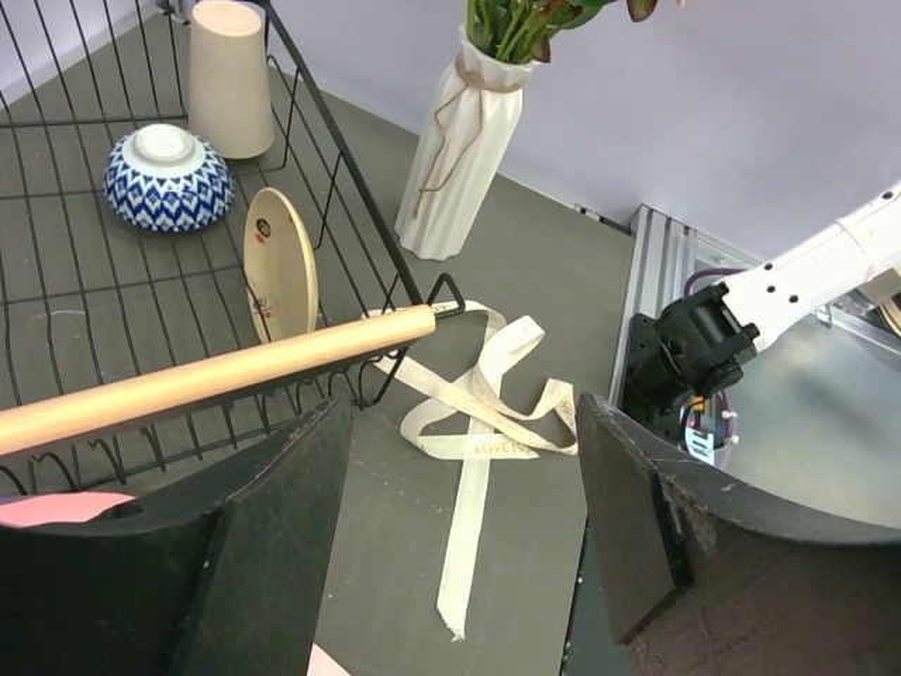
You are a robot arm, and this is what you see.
For alignment with the small plate at (279, 259), what lateral step should the arm take?
Close to 16.0 centimetres left.
The ribbed white vase at (476, 109) sideways from the fingers: how far?
1.1 centimetres right, more or less.
What's the camera depth reading for the small plate at (279, 259)?
Somewhere near 48.3 centimetres.
Identify whether the wooden handle at (66, 416) is left or right of the gripper in the image.
From what I can see, left.
How far forward, along the gripper's axis, is the ribbed white vase at (476, 109) from the tips of the jaws?
About 36.8 centimetres.
